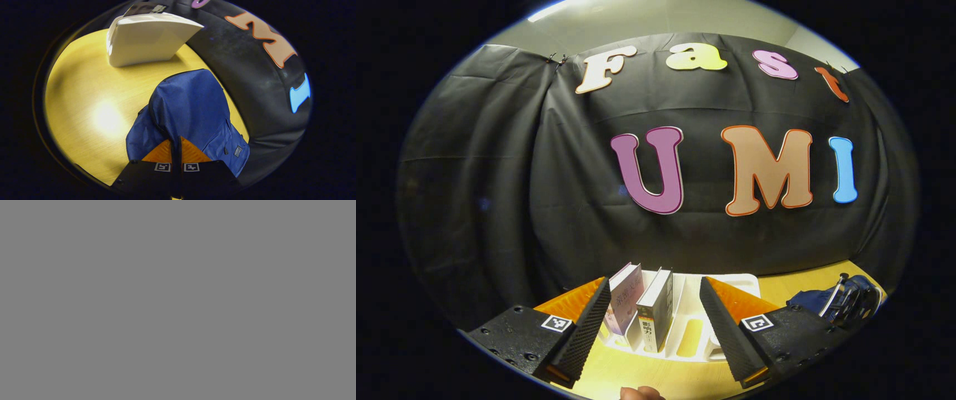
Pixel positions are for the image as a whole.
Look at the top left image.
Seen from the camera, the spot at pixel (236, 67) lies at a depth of 30.7 cm.
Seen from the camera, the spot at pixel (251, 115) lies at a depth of 35.5 cm.
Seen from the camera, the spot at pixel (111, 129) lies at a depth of 13.1 cm.
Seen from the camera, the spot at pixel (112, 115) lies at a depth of 14.4 cm.
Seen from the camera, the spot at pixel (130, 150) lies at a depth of 11.1 cm.
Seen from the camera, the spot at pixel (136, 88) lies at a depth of 19.7 cm.
